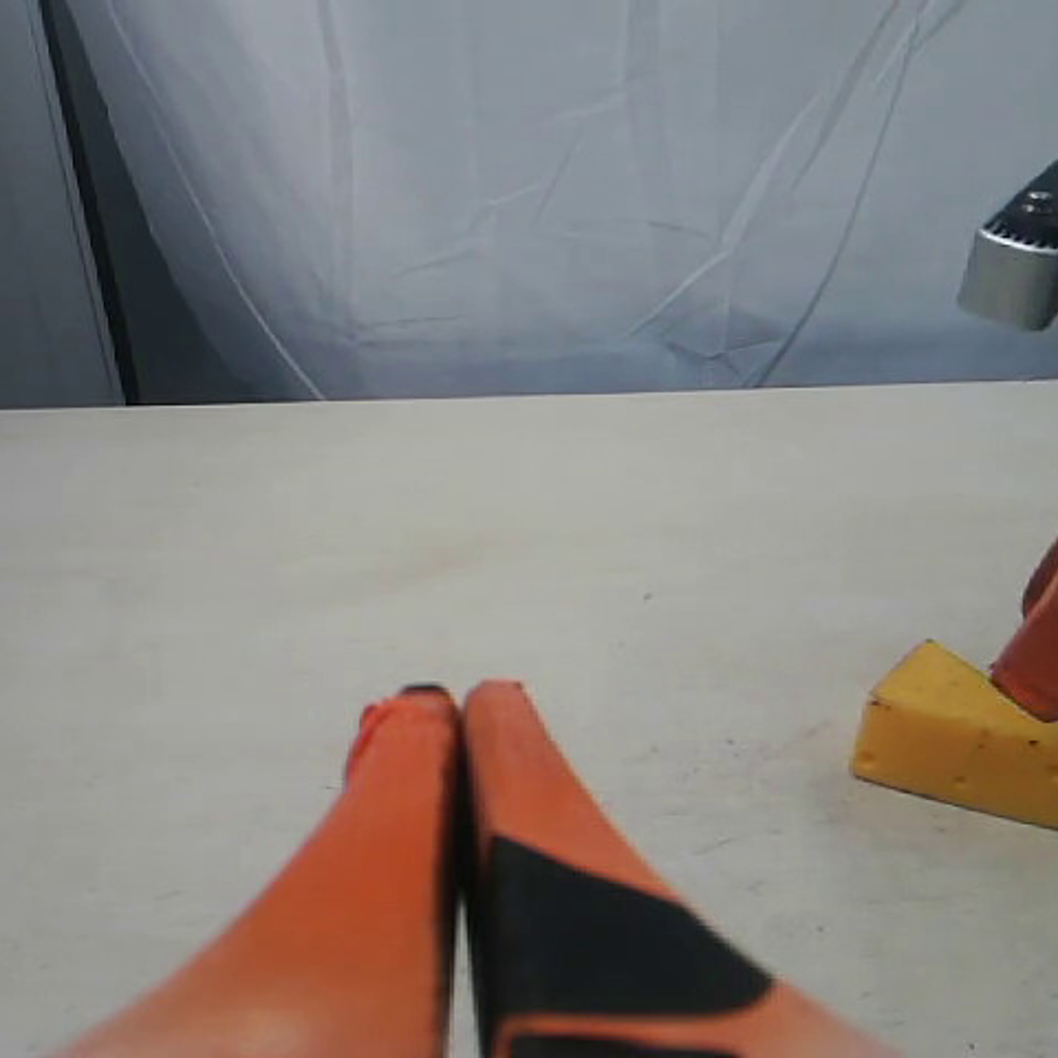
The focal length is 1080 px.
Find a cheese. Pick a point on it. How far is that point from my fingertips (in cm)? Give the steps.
Where the fingertips would meet: at (461, 768), depth ≈ 12.0 cm
Cheese: at (942, 737), depth ≈ 35.8 cm
Ahead = object depth - fingertip depth = 35.8 - 12.0 = 23.8 cm
Right of the fingertips ≈ 16.1 cm
Down from the fingertips ≈ 5.2 cm
Total distance = √(ahead² + right² + down²) = √(23.8² + 16.1² + 5.2²) = 29.2 cm
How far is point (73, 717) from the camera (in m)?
0.420
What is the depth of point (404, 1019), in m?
0.061
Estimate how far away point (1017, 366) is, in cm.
71.8
